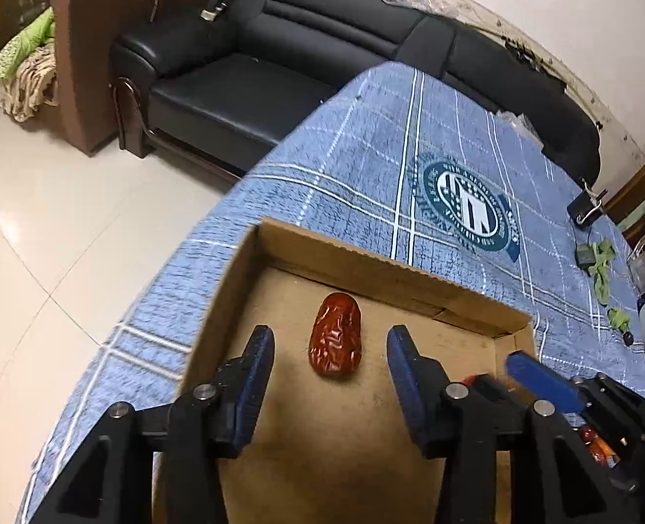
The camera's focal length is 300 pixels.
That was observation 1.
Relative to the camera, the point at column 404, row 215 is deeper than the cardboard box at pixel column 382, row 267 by 8.4 centimeters.
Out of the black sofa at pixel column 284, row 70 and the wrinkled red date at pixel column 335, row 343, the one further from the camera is the black sofa.
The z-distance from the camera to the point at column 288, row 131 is 85.0 centimeters.
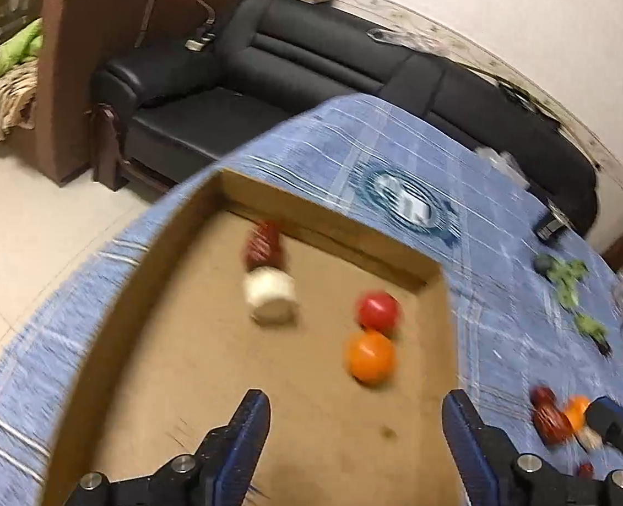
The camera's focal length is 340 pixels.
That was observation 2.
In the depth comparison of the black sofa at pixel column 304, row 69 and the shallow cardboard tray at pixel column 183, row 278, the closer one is the shallow cardboard tray.
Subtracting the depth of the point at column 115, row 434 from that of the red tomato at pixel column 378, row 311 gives 9.0 centimeters.
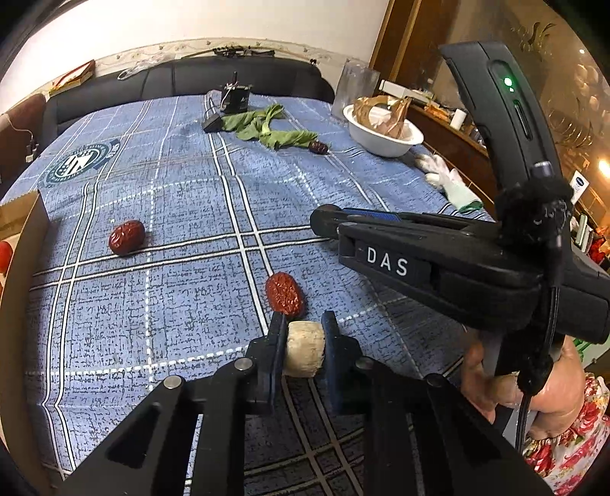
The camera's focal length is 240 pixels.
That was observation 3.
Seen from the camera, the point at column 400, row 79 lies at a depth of 84.8 centimeters.
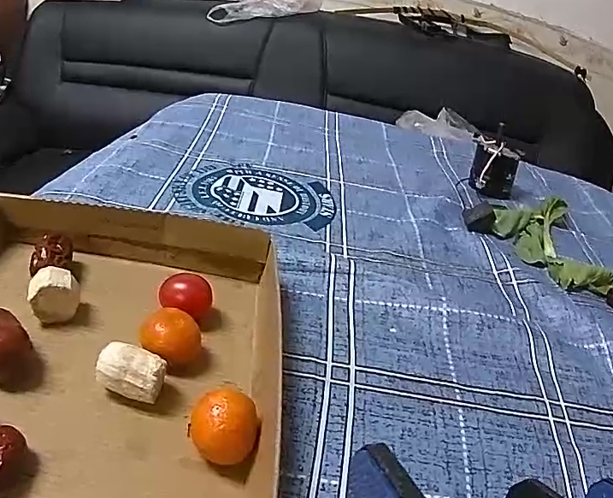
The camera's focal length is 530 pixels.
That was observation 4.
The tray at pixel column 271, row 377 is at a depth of 25.7 centimeters.
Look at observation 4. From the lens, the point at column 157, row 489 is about 20.8 centimeters away.
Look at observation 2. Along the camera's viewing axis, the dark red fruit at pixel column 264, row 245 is 22.6 centimeters out.
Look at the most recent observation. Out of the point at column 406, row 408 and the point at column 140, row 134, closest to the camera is the point at column 406, row 408.
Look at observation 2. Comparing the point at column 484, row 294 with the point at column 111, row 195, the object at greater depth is the point at column 111, row 195.
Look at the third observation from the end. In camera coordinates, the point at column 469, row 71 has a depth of 114.9 centimeters.
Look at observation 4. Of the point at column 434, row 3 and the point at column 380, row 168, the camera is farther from the point at column 434, row 3.
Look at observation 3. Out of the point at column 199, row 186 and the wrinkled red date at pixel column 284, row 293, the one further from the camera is the point at column 199, row 186.
